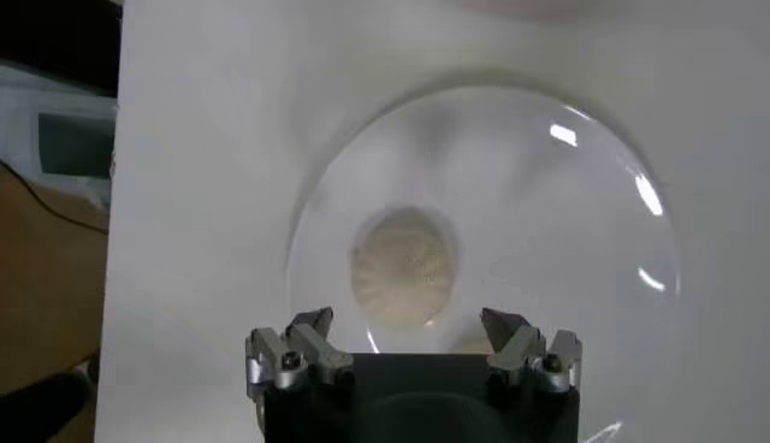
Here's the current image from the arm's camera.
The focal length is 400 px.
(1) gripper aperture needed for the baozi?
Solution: 3.3 inches.
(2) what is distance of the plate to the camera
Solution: 12.8 inches.
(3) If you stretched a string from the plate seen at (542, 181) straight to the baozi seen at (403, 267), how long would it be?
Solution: 5.3 inches.
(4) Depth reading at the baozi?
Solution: 12.7 inches.
